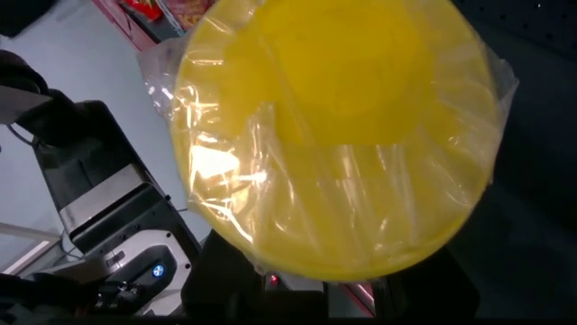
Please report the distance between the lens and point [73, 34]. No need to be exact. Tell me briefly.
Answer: Point [73, 34] has a depth from the camera of 2018 mm.
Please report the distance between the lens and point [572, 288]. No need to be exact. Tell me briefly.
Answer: Point [572, 288] has a depth from the camera of 239 mm.
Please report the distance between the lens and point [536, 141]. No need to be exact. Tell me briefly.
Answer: Point [536, 141] has a depth from the camera of 287 mm.
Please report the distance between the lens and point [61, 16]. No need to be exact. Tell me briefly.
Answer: Point [61, 16] has a depth from the camera of 2125 mm.
